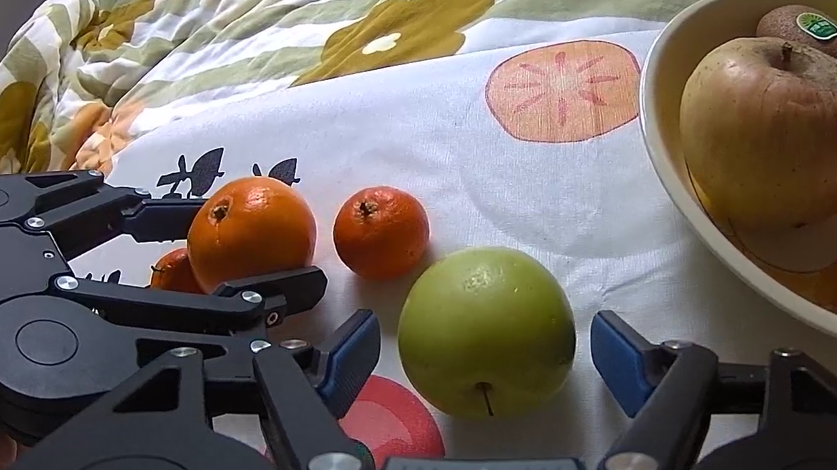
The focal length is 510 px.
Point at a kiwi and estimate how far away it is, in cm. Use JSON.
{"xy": [777, 24], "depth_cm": 19.4}
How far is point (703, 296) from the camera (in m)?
0.170
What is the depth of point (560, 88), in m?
0.252
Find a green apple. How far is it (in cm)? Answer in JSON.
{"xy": [487, 329], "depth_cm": 12.0}
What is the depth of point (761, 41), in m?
0.153
